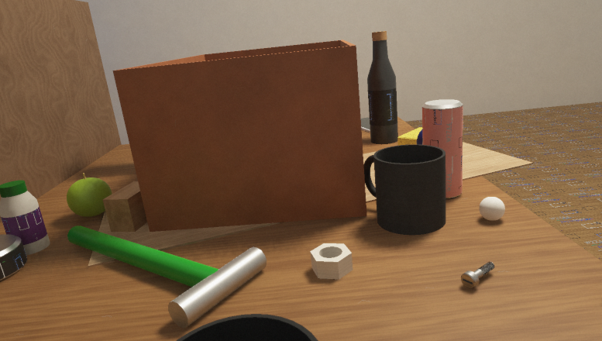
1. The spot at x=381, y=133 further away than the hammer seen at x=177, y=271? (Y/N)
Y
2. The bolt seen at x=474, y=277 further away than the ball seen at x=492, y=208? (Y/N)
N
3. The spot at x=289, y=124 further away than the spot at x=162, y=261? (Y/N)
Y
4. The spot at x=171, y=332 further away than the block seen at x=125, y=209? (Y/N)
N
5. The spot at x=128, y=170 further away than the spot at x=200, y=125? (Y/N)
Y
6. How far away does the spot at x=194, y=67 sit from the point where this was shot, in millimeters?
524
